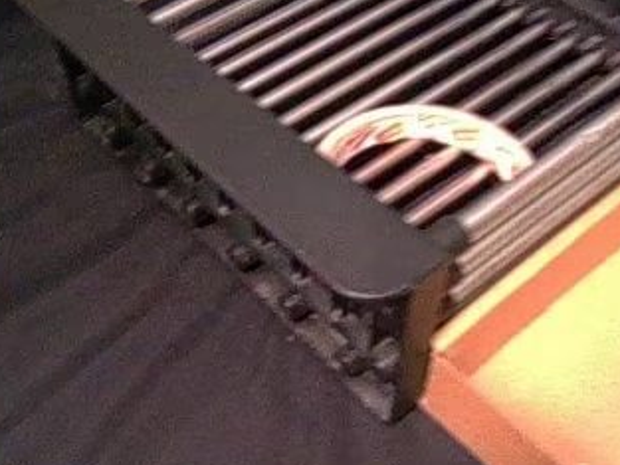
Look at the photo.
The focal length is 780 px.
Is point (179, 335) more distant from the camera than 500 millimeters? nope
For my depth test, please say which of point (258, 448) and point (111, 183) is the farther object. point (111, 183)
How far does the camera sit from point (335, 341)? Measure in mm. 285 millimeters
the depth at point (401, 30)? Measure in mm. 400 millimeters
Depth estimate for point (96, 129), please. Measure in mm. 373 millimeters
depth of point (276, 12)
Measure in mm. 411 millimeters
